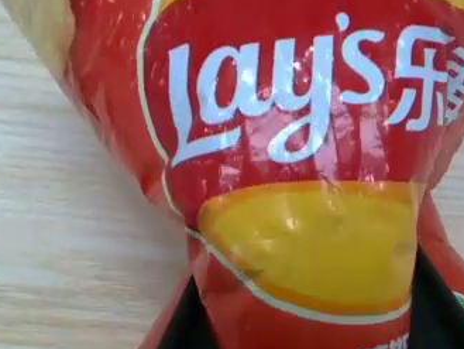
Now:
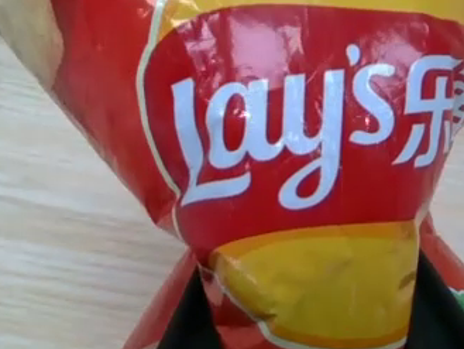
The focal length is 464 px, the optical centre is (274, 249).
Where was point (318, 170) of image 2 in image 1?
moved
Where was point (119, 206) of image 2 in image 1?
[37, 270]
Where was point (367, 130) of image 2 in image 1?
moved
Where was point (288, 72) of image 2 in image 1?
moved
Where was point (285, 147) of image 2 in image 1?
moved
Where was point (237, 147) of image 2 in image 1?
moved
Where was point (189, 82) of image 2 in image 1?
moved
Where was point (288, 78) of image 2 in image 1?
moved
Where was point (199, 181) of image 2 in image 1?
moved
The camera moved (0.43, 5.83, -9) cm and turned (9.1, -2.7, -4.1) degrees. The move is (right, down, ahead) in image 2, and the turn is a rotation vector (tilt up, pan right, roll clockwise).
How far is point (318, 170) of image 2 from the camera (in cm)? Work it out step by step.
Match in image 1: it moved, so can't triangulate
Depth by eye ~ 6.5 cm
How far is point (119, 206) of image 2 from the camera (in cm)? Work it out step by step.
Match in image 1: (37, 270)
Lens distortion: small
Corrected for the turn = (37, 270) rotated by (-9.1, 2.7, 4.1) degrees = (57, 327)
Disparity in y = 327 - 206 = 121 px
Pixels from centre = 327 - 249 = 78 px
Depth = (focal length * move down - pixels from centre * move ahead) / disparity = (464 * 5.83 - 78 * (-9)) / 121 = (2705.12 - (-702)) / 121 = 3407.12 / 121 = 28.2 cm
